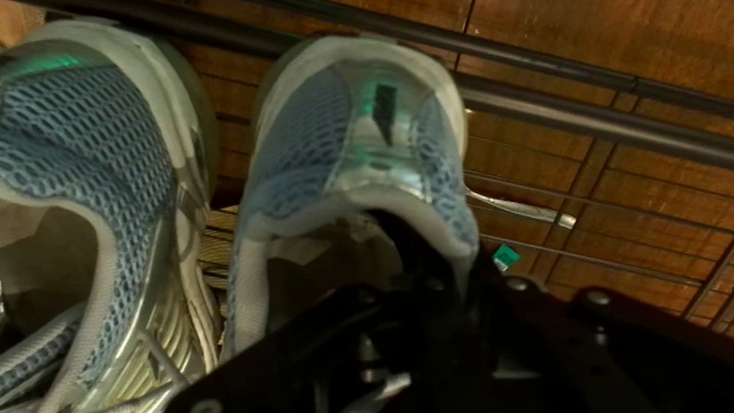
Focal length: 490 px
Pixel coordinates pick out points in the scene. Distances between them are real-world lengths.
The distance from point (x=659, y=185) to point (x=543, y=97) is 17.1 in.
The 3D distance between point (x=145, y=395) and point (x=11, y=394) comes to 1.9 in.
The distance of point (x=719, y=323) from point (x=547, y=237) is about 10.8 in.
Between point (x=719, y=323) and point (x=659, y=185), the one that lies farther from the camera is point (x=719, y=323).
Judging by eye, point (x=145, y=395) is 7.6 in from the camera.
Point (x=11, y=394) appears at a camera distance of 6.2 in.
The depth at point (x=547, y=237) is 23.7 in.
